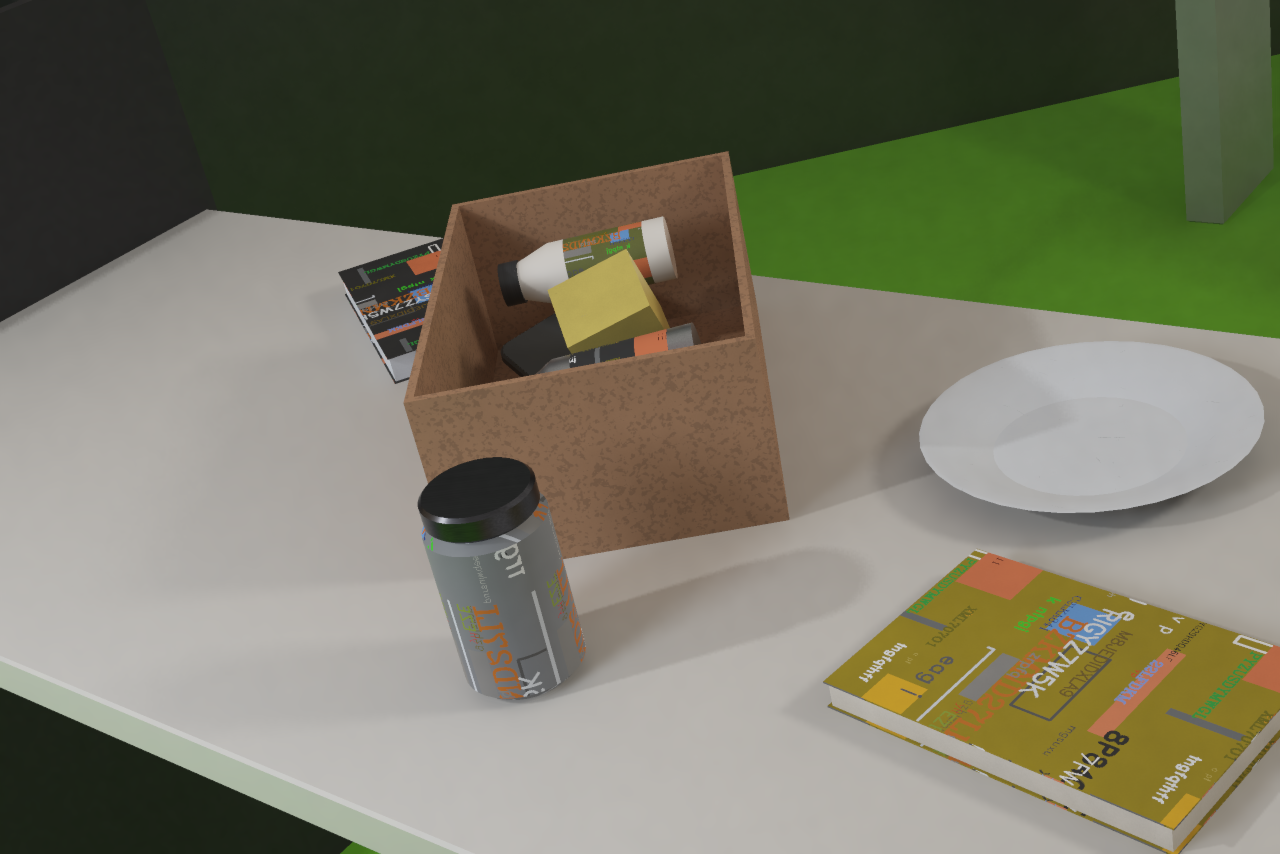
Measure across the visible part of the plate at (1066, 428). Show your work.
True span ≈ 19.1 cm
Opposite edges: (920, 442), (1263, 411)
Span in pixels = √((1263 − 920)² + (442 − 411)²) = 344 px
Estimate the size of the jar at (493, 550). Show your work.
True span ≈ 12.7 cm
Opposite edges: (466, 462), (539, 694)
Span in pixels = √((539 − 466)² + (694 − 462)²) = 243 px
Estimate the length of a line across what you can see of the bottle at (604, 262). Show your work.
True span ≈ 12.0 cm
Opposite edges: (500, 286), (671, 247)
Span in pixels = √((671 − 500)² + (286 − 247)²) = 175 px
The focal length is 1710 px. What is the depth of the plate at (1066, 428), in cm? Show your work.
Distance from the camera = focal length × true span ÷ span in pixels = 1710 × 19.1 ÷ 344 = 94.9 cm
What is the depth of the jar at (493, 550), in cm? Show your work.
Distance from the camera = focal length × true span ÷ span in pixels = 1710 × 12.7 ÷ 243 = 89.4 cm
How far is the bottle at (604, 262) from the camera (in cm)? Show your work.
Distance from the camera = focal length × true span ÷ span in pixels = 1710 × 12.0 ÷ 175 = 117.3 cm
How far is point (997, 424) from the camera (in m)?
1.033
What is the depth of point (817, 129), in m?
3.578
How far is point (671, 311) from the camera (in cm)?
125.8
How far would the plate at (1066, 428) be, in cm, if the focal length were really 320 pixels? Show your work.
Distance from the camera = focal length × true span ÷ span in pixels = 320 × 19.1 ÷ 344 = 17.8 cm
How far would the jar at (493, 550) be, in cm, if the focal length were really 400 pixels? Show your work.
Distance from the camera = focal length × true span ÷ span in pixels = 400 × 12.7 ÷ 243 = 20.9 cm
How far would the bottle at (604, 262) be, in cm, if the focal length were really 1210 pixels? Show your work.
Distance from the camera = focal length × true span ÷ span in pixels = 1210 × 12.0 ÷ 175 = 83.0 cm
